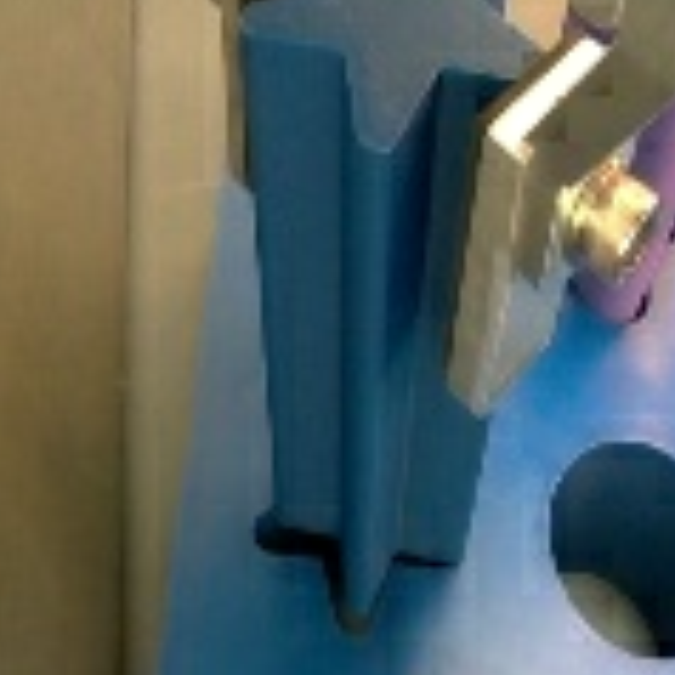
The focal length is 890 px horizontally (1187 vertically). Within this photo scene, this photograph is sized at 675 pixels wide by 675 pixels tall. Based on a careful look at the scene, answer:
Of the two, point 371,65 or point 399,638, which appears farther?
point 399,638

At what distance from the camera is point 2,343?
23.6 centimetres

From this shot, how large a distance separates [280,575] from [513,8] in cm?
25.3

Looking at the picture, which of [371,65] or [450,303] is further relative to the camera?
[450,303]

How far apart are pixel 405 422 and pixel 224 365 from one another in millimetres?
77

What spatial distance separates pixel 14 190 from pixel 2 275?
0.026 metres

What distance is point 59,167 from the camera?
285 millimetres

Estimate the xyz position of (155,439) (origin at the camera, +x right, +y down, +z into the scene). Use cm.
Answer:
(-5.5, 2.3, 26.7)

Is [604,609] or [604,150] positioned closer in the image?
[604,150]

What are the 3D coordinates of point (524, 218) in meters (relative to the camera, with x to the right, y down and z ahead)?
(0.023, -0.011, 0.109)

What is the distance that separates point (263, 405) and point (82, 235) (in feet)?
0.314

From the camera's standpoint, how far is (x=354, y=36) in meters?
0.121

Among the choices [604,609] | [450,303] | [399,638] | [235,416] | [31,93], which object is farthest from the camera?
[31,93]

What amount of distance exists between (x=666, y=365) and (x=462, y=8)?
0.130 meters

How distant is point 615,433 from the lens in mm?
218

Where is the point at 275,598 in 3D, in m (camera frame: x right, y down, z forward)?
(-0.014, 0.043, 0.192)

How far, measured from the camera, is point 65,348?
255 mm

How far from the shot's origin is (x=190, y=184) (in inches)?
12.74

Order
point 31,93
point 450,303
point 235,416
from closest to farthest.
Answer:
point 450,303 < point 235,416 < point 31,93

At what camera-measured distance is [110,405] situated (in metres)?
0.262

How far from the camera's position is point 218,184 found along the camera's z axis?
1.064ft

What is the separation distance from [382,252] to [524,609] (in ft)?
0.314

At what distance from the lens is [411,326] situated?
0.468 ft
